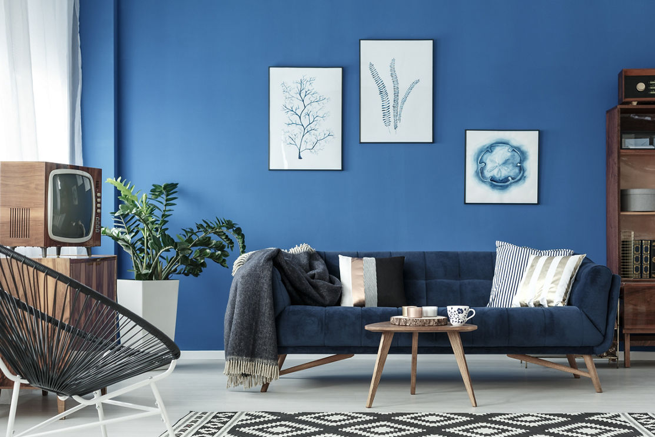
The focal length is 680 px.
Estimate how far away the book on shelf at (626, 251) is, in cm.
462.9
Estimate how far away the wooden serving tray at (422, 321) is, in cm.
336.1
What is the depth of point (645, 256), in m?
4.605
